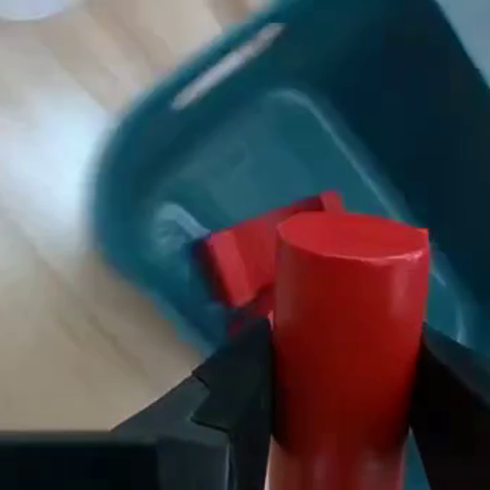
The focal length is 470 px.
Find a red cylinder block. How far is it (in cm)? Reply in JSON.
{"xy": [352, 272], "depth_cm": 7.5}
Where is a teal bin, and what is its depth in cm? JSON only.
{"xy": [336, 100], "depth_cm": 22.3}
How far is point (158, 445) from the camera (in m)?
0.038
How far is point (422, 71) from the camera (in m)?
0.184
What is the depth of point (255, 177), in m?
0.215
